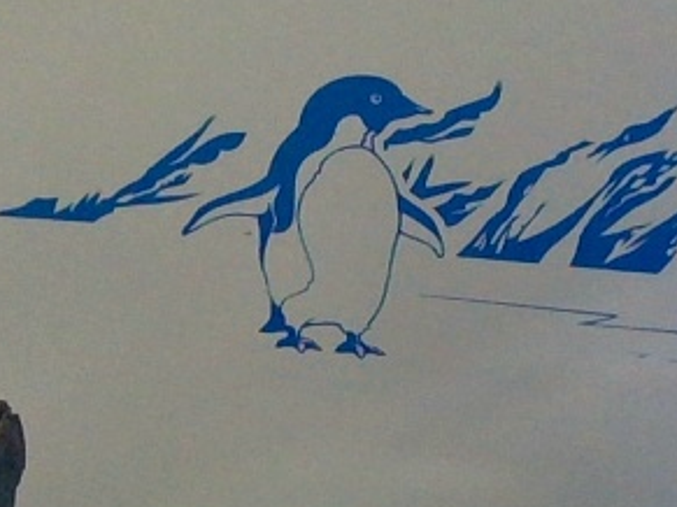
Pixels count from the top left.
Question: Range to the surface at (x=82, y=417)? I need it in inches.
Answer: roughly 17.6 inches

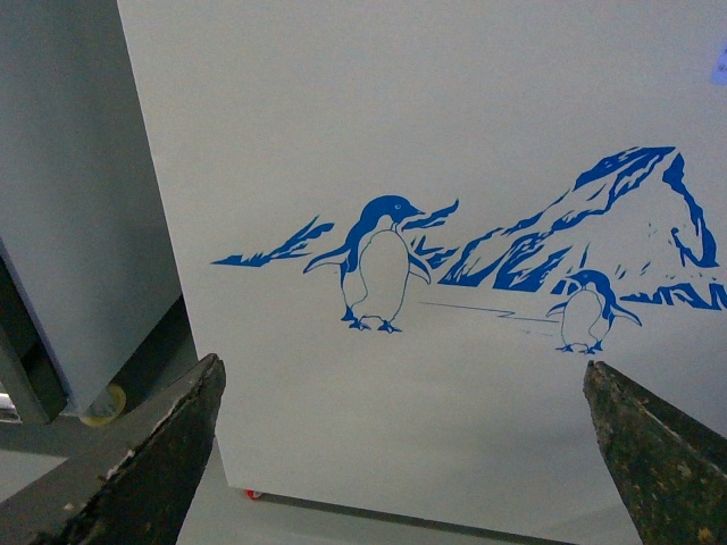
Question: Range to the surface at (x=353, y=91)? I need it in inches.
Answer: roughly 12.0 inches

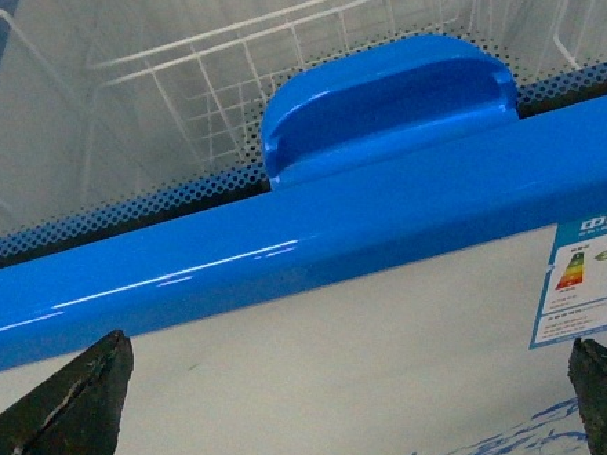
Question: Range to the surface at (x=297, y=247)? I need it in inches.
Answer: roughly 6.4 inches

